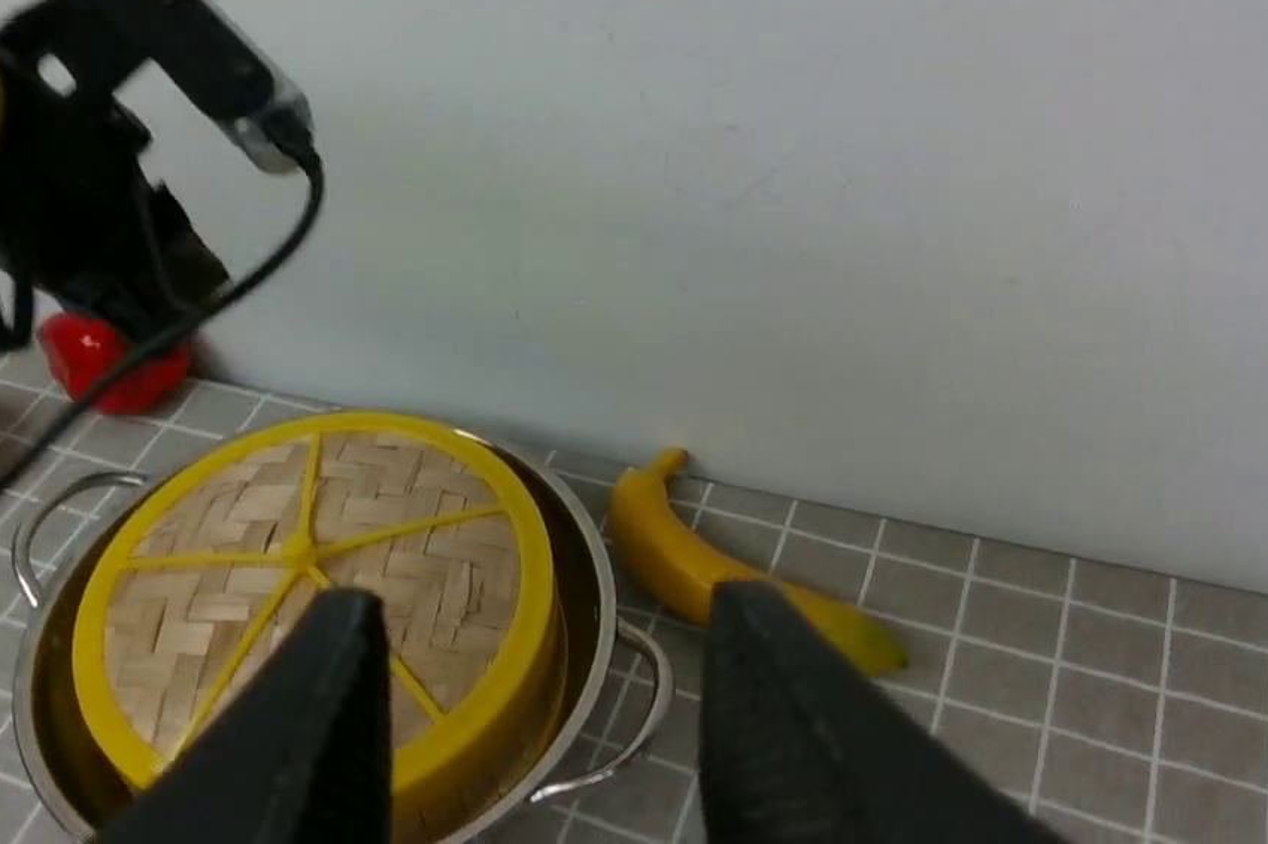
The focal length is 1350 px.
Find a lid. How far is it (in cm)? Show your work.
Position in the image: (357, 498)
Opposite edges: (83, 589), (554, 618)
Apparent size = √((554 - 83)² + (618 - 589)²) = 472 px
Physical size ≈ 22.8 cm
Depth = focal length · physical size / apparent size = 1350 · 22.8 / 472 = 65.2 cm
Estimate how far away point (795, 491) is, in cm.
75.9
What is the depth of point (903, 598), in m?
0.692
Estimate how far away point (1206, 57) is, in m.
0.520
